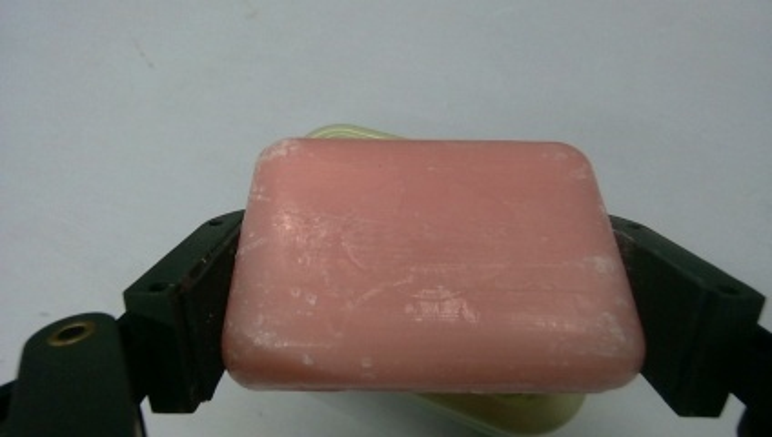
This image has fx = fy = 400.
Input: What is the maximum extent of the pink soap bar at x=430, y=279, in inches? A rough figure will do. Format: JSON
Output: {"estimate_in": 3}
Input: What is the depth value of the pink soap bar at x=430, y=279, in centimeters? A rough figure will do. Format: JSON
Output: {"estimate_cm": 7}
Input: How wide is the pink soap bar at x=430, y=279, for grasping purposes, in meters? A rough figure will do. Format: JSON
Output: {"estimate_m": 0.05}
